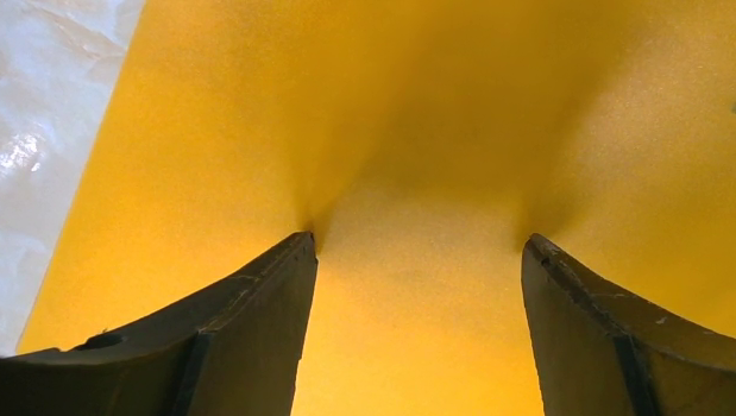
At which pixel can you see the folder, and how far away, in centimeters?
(222, 109), 13.0 centimeters

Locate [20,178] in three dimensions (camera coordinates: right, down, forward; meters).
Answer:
(-0.095, -0.008, 0.148)

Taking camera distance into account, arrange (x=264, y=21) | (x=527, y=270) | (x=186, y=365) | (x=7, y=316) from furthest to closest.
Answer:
1. (x=7, y=316)
2. (x=527, y=270)
3. (x=264, y=21)
4. (x=186, y=365)

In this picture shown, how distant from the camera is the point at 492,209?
0.457 ft

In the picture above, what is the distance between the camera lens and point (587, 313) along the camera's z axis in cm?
8.8

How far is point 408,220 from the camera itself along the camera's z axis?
144mm

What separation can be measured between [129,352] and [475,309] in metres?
0.11

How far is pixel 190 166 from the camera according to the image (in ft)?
0.46

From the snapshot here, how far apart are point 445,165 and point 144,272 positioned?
9.9 centimetres

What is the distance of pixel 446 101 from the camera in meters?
0.12

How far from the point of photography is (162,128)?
0.443 feet

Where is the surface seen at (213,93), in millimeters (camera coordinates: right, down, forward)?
(-37, -28, 128)

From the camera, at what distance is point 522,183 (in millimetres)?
134

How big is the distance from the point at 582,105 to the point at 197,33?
0.09 metres

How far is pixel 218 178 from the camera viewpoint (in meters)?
0.14

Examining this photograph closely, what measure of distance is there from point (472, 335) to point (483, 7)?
0.10 meters

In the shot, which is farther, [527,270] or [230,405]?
[527,270]

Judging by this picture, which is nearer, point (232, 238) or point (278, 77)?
point (278, 77)
